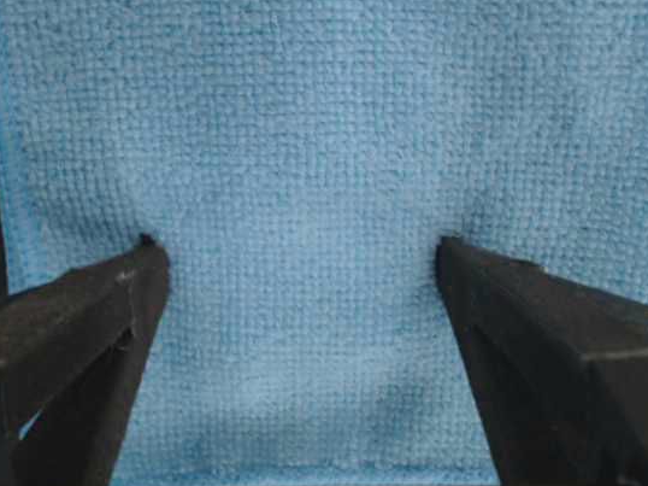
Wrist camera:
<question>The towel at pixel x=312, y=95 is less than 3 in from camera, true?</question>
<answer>no</answer>
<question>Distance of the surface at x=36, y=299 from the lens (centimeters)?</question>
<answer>Somewhere near 11.9 cm.</answer>
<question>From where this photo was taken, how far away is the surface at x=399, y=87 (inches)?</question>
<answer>Approximately 6.0 in.</answer>
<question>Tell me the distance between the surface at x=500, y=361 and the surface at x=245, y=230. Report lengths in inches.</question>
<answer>Best guess: 2.3 in.</answer>
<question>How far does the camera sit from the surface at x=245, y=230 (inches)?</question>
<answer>It's roughly 6.3 in from the lens.</answer>
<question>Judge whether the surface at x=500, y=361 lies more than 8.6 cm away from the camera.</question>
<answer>yes</answer>
